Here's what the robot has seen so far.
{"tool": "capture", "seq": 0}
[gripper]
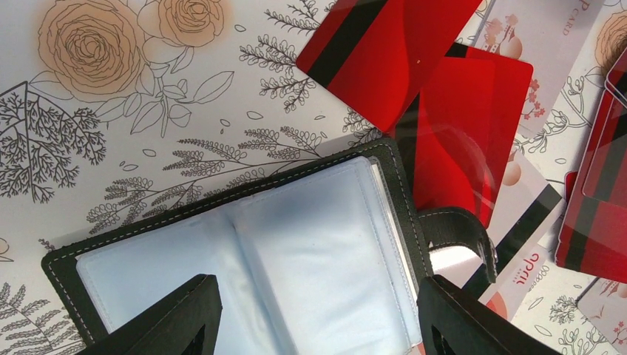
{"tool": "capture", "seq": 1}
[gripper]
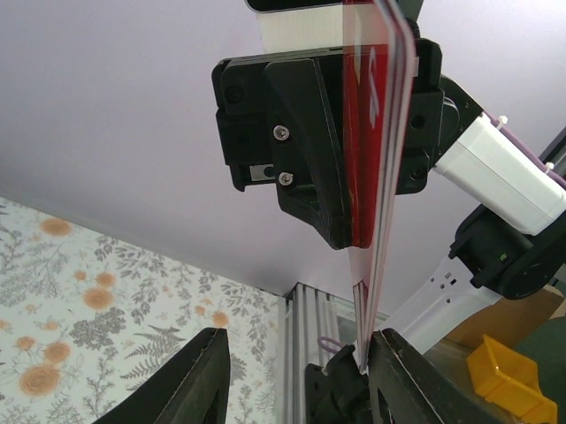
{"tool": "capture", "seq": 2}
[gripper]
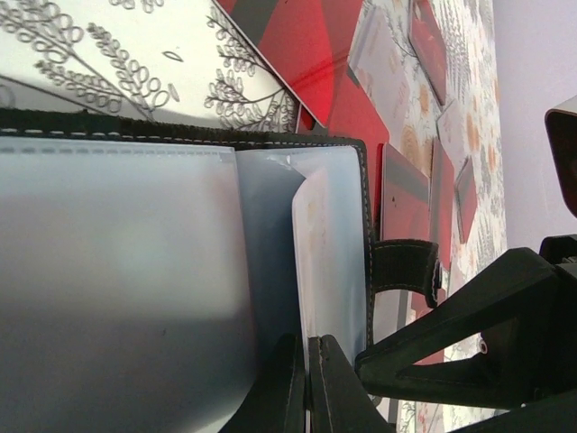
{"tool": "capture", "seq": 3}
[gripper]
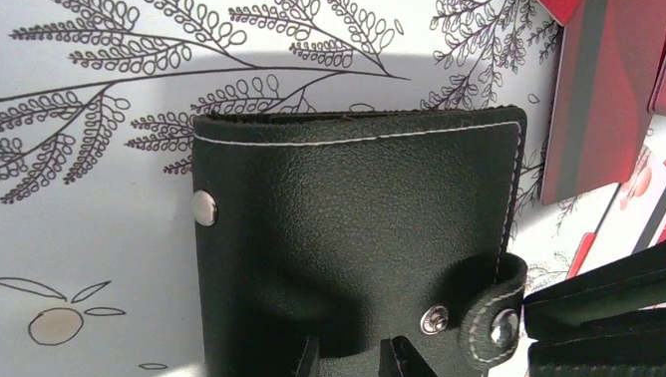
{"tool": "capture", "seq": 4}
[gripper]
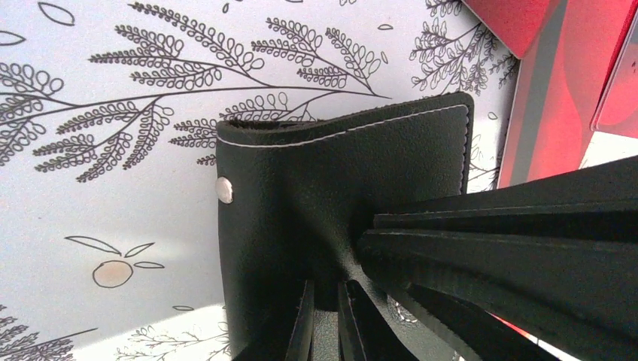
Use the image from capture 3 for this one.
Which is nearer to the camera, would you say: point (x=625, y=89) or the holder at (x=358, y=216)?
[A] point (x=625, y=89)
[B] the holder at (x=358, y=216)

B

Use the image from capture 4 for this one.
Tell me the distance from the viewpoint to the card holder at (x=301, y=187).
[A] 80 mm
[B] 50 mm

A

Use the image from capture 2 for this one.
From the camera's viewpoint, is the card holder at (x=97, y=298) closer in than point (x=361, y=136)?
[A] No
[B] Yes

B

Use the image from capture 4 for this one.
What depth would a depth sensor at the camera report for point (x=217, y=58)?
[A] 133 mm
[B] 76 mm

B

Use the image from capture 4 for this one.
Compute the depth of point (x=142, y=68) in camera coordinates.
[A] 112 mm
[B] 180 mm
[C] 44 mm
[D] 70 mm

D

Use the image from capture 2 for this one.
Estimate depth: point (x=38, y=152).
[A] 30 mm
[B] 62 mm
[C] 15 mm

B

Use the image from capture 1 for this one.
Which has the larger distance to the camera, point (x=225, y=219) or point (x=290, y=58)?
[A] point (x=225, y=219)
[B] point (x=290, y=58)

A

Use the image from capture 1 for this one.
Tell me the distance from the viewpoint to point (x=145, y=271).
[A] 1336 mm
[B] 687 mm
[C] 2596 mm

B

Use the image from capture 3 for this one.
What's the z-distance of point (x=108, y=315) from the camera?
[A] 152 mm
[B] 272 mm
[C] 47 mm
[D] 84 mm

D

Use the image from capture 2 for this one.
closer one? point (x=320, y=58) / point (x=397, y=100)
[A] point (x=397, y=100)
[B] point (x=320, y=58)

B

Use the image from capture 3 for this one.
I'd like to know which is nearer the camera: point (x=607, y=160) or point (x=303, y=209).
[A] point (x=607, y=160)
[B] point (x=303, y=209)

B

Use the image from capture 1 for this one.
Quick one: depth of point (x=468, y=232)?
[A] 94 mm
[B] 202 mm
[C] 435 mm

C

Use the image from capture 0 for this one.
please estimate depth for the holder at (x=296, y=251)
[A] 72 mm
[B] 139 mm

B

